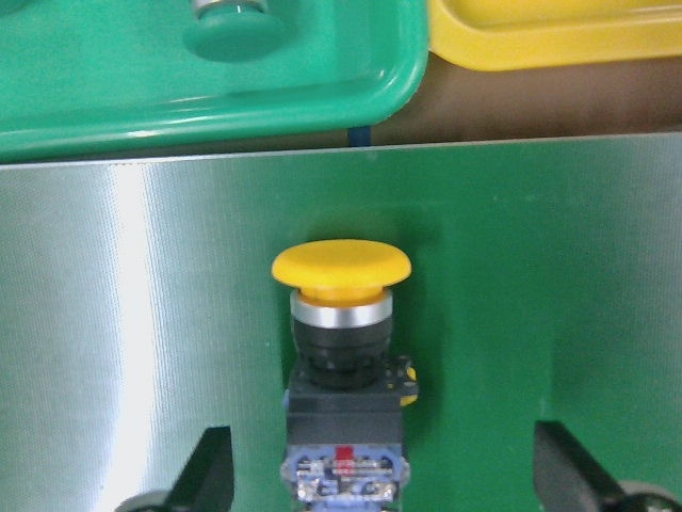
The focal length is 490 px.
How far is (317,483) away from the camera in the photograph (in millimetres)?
145

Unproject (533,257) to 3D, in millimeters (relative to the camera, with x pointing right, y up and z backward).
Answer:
(61, -2, -162)

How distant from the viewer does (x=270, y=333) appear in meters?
0.168

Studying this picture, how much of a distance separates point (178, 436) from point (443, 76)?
0.180 metres

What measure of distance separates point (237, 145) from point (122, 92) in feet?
0.184

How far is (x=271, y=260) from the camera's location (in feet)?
0.539

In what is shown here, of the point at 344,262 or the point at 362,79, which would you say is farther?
the point at 362,79

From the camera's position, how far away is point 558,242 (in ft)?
0.527

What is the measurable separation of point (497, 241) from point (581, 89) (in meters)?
0.103

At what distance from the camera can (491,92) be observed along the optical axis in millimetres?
217

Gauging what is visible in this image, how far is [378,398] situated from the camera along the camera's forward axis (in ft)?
0.466

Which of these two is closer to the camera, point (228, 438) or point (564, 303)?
point (228, 438)

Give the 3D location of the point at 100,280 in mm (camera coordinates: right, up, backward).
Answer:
(-84, -9, -167)

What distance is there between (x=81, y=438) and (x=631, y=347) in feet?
0.640

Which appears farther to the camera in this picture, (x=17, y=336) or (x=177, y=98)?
(x=177, y=98)

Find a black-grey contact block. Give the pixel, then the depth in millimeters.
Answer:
(343, 417), 143 millimeters

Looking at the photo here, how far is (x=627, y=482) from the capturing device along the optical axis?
6.77 inches

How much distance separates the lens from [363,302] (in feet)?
0.469
